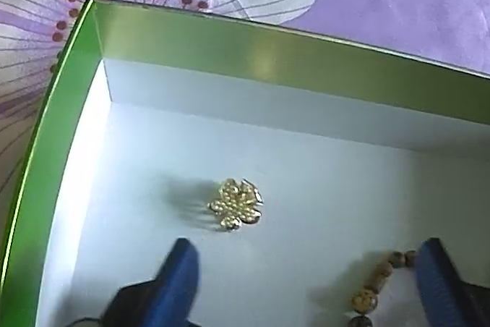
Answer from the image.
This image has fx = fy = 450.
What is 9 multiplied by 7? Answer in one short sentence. 9 multiplied by 7 is 63.
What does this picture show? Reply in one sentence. It shows a gold flower-shaped ornament and some brown beads in a green-edged box with a pale inside, resting on a purple floral surface, with two dark gripper fingers at the bottom.
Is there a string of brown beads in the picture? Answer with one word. Yes
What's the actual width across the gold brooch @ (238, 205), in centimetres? 2.4
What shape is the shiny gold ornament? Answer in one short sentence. It is shaped like a flower.
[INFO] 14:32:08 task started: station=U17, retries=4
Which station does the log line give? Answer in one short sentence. The station is U17.
